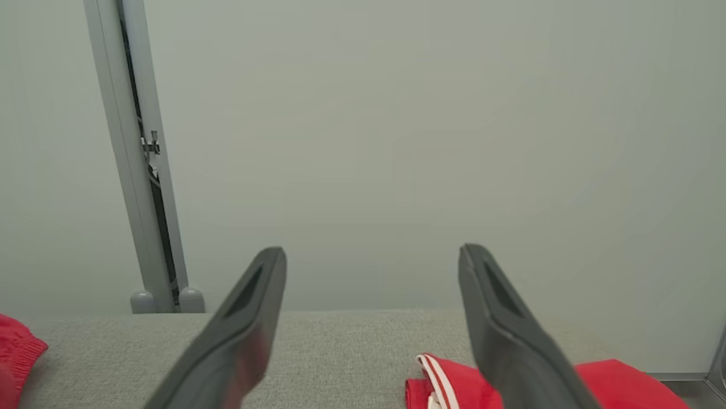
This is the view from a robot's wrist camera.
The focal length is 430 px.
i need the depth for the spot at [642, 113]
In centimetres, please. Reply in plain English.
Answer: The camera sees the spot at [642, 113] at a depth of 59.5 centimetres.
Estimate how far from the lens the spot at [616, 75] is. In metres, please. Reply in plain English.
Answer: The distance between the lens and the spot at [616, 75] is 0.579 metres.
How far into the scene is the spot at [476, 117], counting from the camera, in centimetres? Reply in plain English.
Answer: The depth of the spot at [476, 117] is 60.3 centimetres.
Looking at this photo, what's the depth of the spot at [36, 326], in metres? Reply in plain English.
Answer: The spot at [36, 326] lies at roughly 0.401 metres from the camera.
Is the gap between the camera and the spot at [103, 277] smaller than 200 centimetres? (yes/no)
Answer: yes
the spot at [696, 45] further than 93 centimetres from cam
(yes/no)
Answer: no
